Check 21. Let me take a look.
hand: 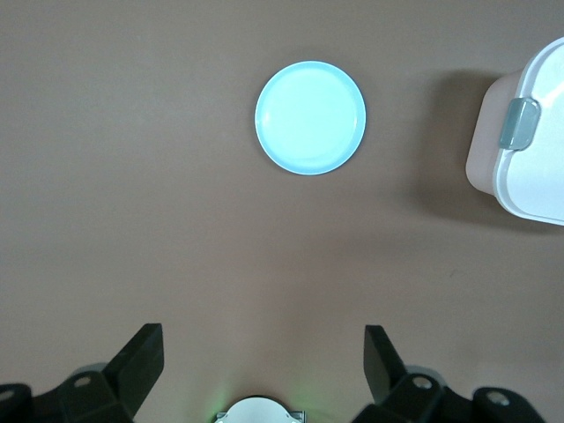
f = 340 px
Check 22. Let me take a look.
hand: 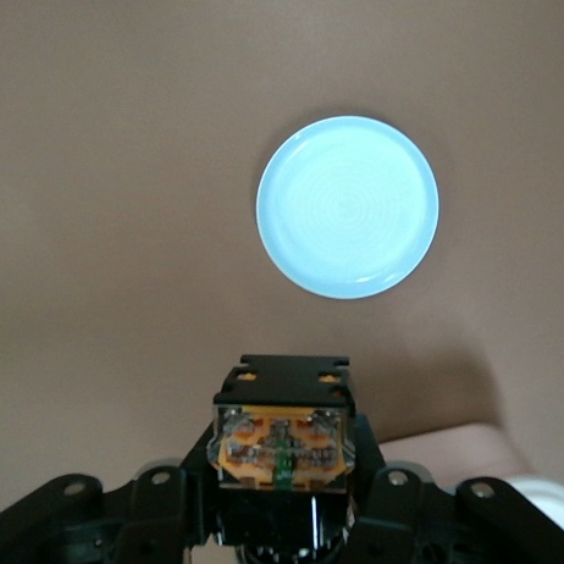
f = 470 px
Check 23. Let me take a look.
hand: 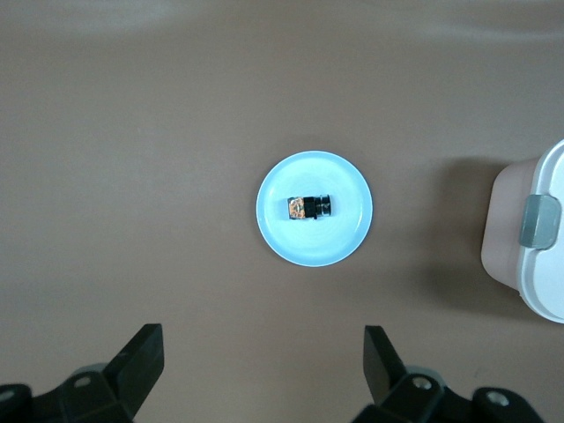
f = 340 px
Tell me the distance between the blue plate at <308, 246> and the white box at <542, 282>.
32 centimetres

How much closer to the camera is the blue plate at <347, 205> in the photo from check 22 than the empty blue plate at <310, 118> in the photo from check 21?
9 centimetres

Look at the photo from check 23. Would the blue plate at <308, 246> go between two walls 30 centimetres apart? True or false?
true

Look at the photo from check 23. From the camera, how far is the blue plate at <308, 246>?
57 centimetres

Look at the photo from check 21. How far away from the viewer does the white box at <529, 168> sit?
45 centimetres

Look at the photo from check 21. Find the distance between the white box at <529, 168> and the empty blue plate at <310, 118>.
33 centimetres

